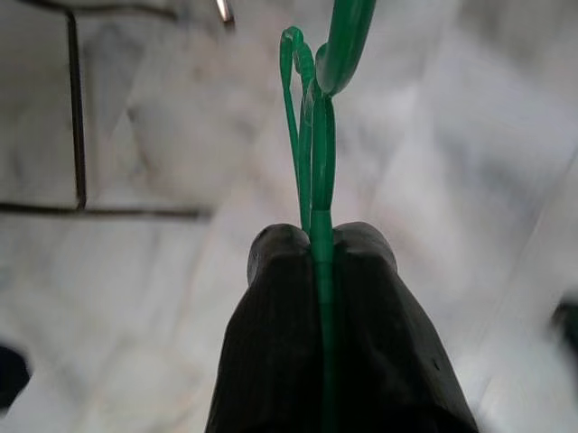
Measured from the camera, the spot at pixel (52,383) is 0.78 m away.
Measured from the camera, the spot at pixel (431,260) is 0.66 m away.
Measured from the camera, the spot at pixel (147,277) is 0.78 m away.
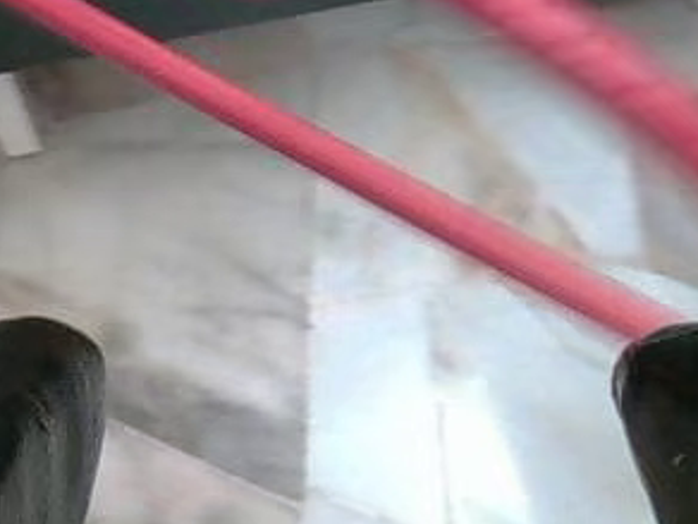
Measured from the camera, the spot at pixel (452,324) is 0.87 m away.
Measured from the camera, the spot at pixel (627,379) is 0.10 m away.
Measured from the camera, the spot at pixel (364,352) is 0.86 m away.
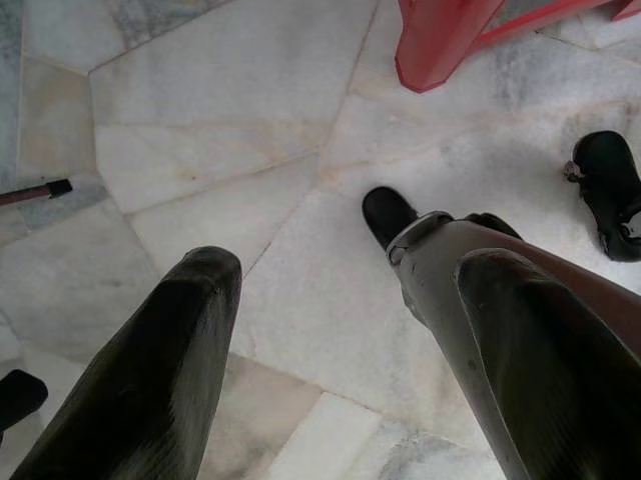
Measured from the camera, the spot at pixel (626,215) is 0.56 m away.
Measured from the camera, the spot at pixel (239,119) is 0.64 m away.
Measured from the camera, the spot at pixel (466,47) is 0.46 m away.
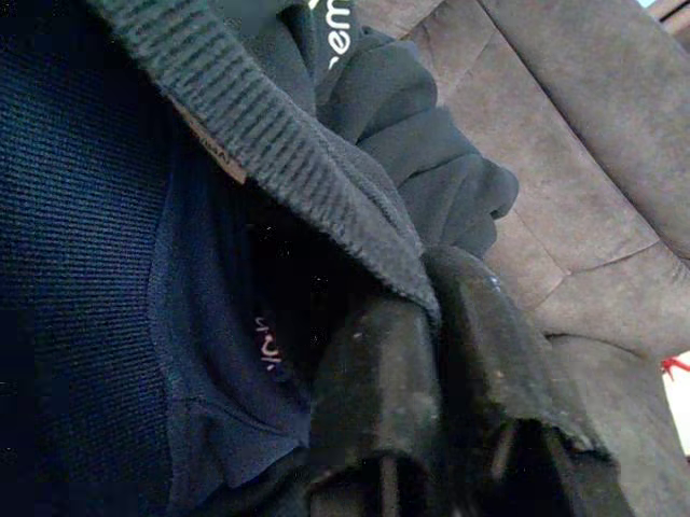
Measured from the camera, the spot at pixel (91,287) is 0.08 m away.
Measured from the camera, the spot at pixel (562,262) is 0.82 m away.
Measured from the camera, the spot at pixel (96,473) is 0.09 m away.
